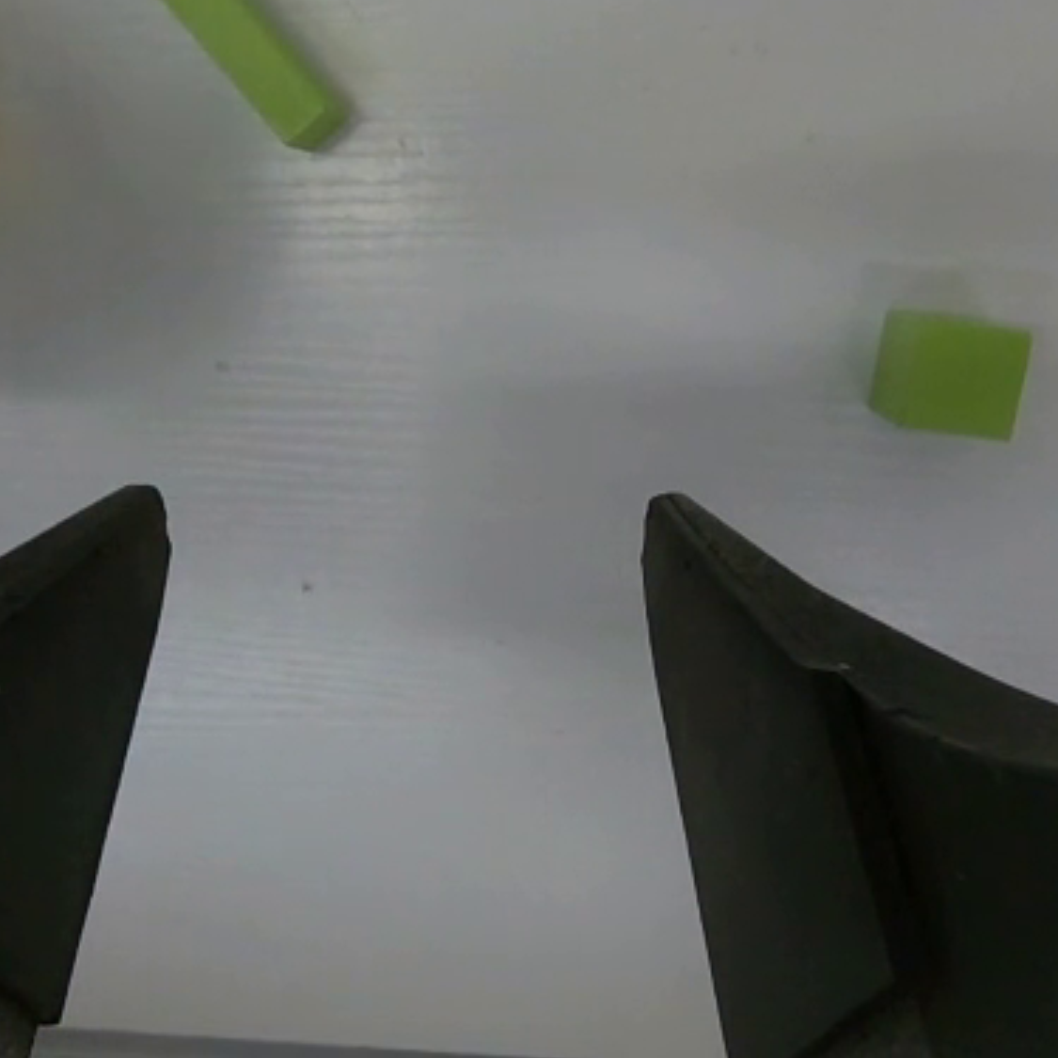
Is the lime-green cube at [952, 376] narrow enough for the fingers, given they open to 1.8 centimetres? True or false?
False

what sideways direction should the lime-green cube at [952, 376] move in to be centred in the image horizontally?
Left

